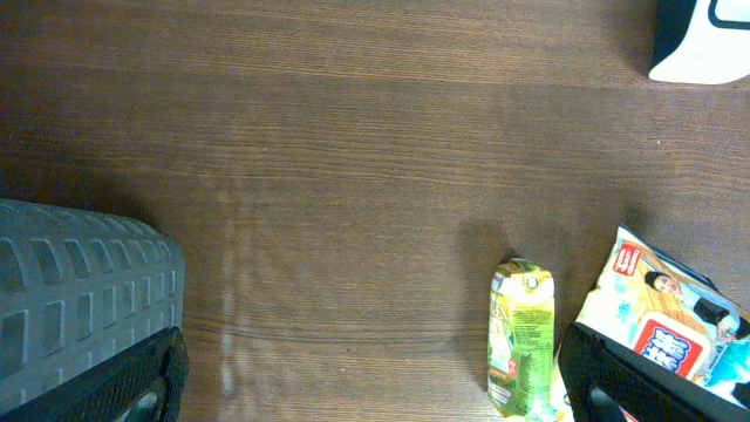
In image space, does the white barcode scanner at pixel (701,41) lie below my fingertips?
no
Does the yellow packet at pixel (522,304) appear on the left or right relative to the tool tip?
right
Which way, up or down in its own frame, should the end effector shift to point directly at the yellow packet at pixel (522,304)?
down
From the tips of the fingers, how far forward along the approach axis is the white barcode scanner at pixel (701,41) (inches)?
11.7 inches
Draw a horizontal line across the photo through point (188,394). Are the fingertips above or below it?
above
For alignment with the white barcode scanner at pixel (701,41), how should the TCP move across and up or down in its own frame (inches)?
11.3 inches right, 2.4 inches up
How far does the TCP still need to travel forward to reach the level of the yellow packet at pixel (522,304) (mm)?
192 millimeters
